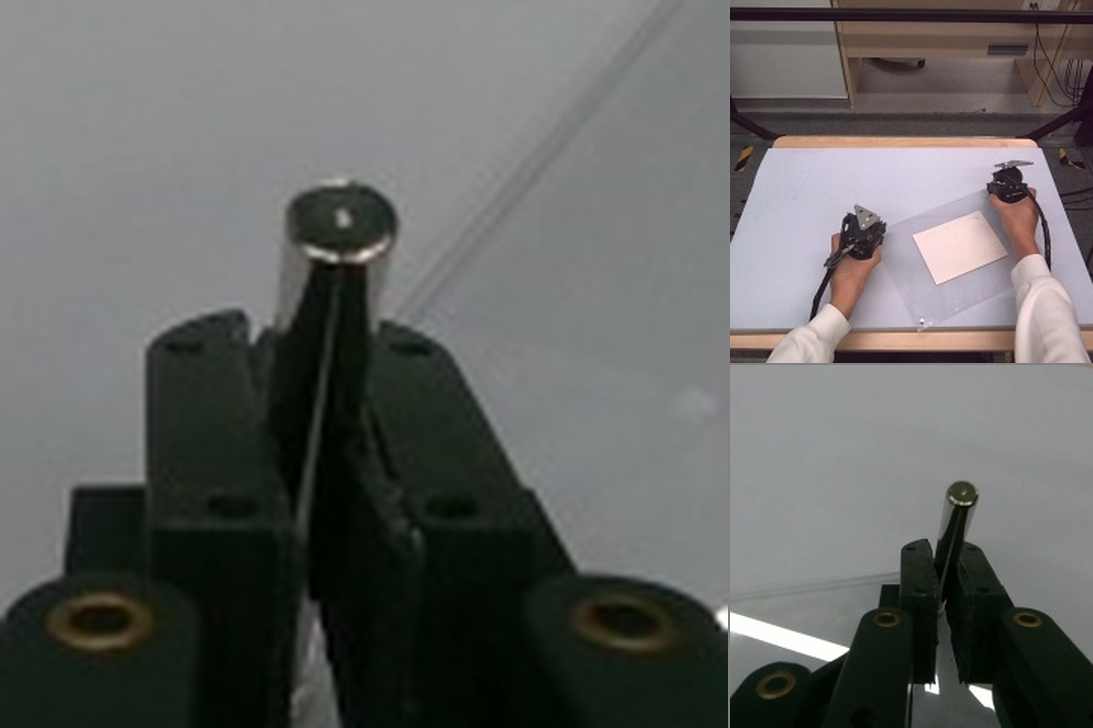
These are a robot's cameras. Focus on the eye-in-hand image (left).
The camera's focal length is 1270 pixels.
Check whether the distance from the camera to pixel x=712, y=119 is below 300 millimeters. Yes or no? Yes
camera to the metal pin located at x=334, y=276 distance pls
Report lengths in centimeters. 9 centimeters
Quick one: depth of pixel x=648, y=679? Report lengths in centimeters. 7 centimeters
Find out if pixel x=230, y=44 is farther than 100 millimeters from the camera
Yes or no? Yes
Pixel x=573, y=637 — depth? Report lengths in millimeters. 73 millimeters
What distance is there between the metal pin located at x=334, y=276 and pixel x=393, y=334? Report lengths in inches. 1 inch
